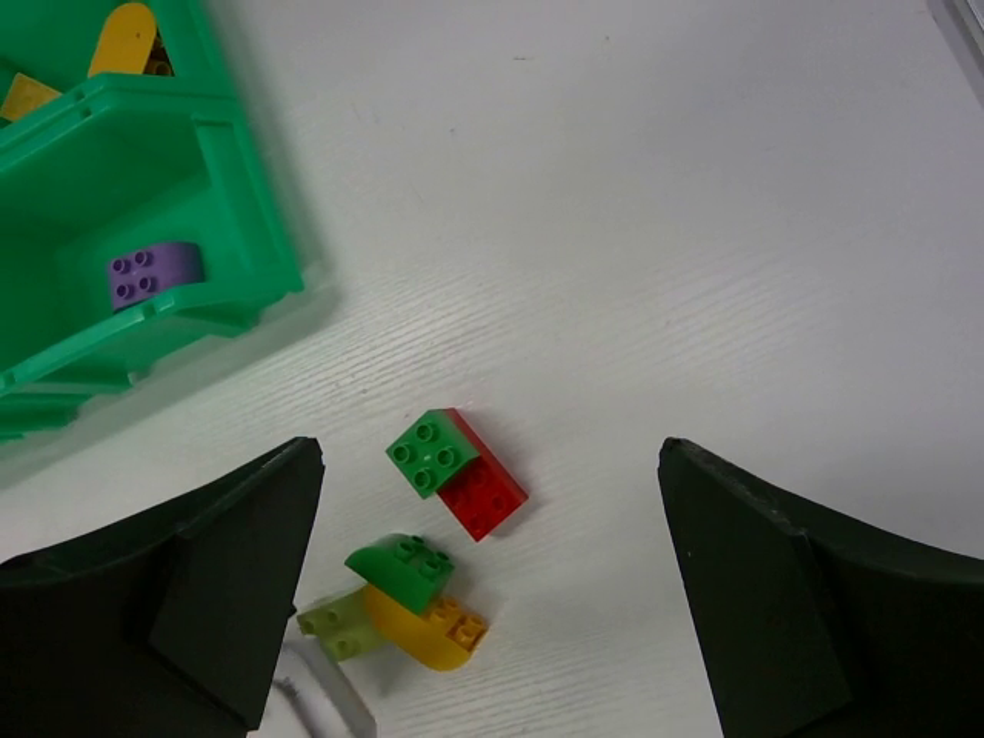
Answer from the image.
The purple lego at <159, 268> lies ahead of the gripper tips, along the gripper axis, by 0.194 m.
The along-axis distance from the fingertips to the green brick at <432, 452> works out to 0.078 m.
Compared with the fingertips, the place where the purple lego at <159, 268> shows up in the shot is higher.
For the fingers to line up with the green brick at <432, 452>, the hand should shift 0.026 m to the left.
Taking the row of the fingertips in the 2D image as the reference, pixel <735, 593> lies below it.
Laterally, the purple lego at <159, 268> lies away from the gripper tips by 0.196 m to the left.
